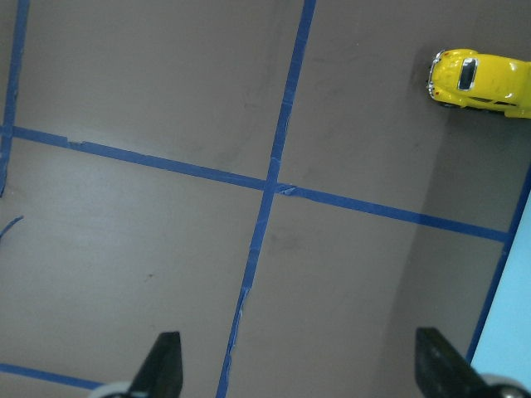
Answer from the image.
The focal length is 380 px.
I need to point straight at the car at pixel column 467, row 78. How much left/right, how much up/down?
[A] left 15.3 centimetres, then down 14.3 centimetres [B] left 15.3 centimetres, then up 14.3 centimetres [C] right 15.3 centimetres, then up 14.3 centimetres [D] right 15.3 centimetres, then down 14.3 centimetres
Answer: C
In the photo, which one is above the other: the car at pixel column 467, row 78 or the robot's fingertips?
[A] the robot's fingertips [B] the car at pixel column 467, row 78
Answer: B
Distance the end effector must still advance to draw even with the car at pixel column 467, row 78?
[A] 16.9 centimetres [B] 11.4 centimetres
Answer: A
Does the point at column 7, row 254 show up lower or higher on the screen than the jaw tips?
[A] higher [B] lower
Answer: A
